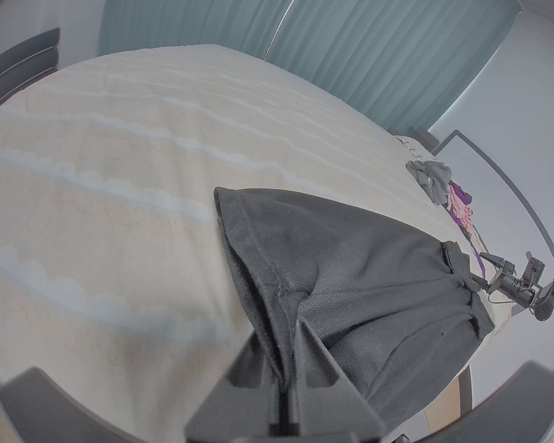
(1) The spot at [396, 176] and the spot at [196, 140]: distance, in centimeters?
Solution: Approximately 48.0 centimeters.
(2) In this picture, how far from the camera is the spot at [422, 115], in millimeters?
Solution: Approximately 1312 millimeters.
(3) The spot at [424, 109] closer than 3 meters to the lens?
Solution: Yes.
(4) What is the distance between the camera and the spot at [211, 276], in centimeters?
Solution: Approximately 10.0 centimeters.
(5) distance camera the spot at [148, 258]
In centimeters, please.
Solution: Approximately 8.9 centimeters.
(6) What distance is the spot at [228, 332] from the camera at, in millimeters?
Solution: Approximately 85 millimeters.
